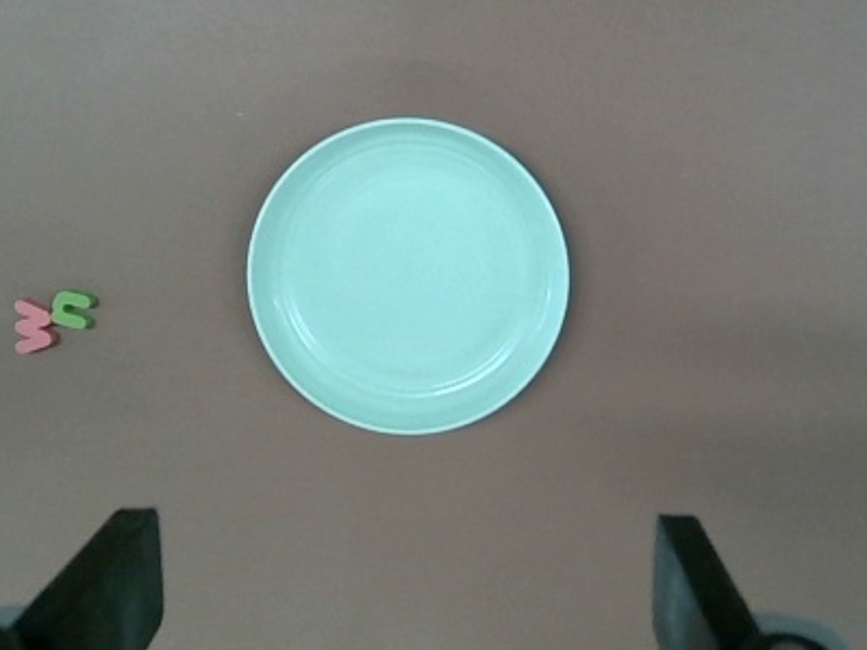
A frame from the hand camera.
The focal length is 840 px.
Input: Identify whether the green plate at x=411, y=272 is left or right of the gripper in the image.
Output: Left.
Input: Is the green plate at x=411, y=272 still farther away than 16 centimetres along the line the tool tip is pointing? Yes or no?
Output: Yes.
